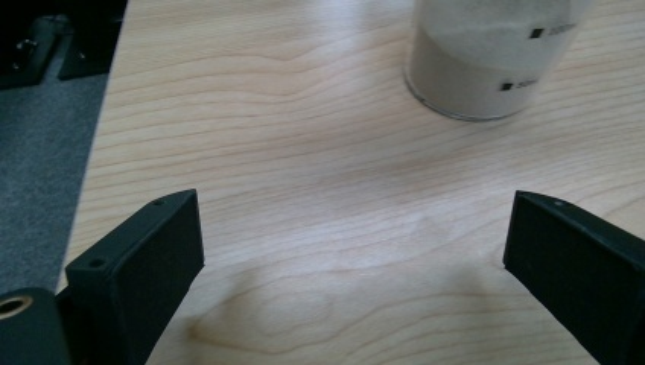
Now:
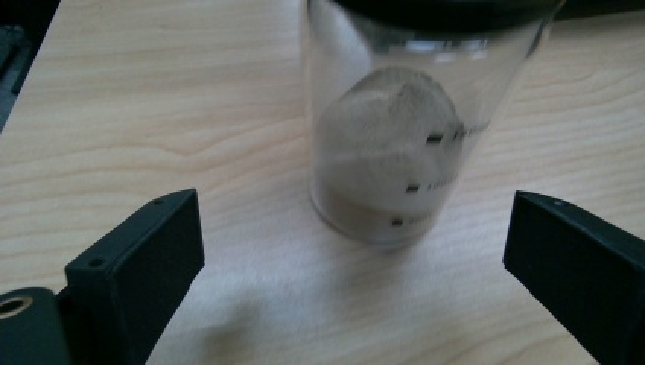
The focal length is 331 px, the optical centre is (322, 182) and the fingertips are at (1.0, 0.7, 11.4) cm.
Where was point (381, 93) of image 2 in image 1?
out of view
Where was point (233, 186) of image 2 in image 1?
[332, 82]
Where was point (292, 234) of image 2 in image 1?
[394, 118]
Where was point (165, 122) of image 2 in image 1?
[259, 36]
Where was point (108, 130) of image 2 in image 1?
[209, 44]
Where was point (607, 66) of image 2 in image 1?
out of view
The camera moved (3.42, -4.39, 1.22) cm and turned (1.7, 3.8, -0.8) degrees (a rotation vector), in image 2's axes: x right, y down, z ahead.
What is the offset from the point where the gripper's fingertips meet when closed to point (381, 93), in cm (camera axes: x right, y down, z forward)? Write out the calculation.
Same point in image 1: out of view, so can't triangulate
Estimated depth ≈ 8.5 cm
Right of the camera = (x - centre x) * depth / focal length = (381 - 322) * 8.5 / 331 = 1.5 cm
Down from the camera = (y - centre y) * depth / focal length = (93 - 182) * 8.5 / 331 = -2.3 cm
Offset = (right, down, depth) - fingertips = (1.5, -2.3, 8.5) - (1.0, 0.7, 11.4) = (0.5, -3.0, -2.9) cm
Would closing now pinch that exact spot? no
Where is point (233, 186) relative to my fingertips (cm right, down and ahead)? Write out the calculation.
Same point in image 1: (332, 82)
Lens distortion: small
Corrected for the turn = (332, 82) rotated by (-1.7, -3.8, 0.8) degrees = (311, 93)
Shift in y = 93 - 186 = -93 px
Pixels from centre = 93 - 182 = -89 px
Depth = (focal length * move down - pixels from centre * move ahead) / shift = (331 * (-4.39) - (-89) * 1.22) / (-93) = (-1453.09 - (-108.58)) / (-93) = -1344.51 / (-93) = 14.5 cm
Right of the camera = (x - centre x) * depth / focal length = (233 - 322) * 14.5 / 331 = -3.9 cm
Down from the camera = (y - centre y) * depth / focal length = (186 - 182) * 14.5 / 331 = 0.2 cm
Offset = (right, down, depth) - fingertips = (-3.9, 0.2, 14.5) - (1.0, 0.7, 11.4) = (-4.9, -0.5, 3.1) cm
Would closing now pinch that exact spot? no
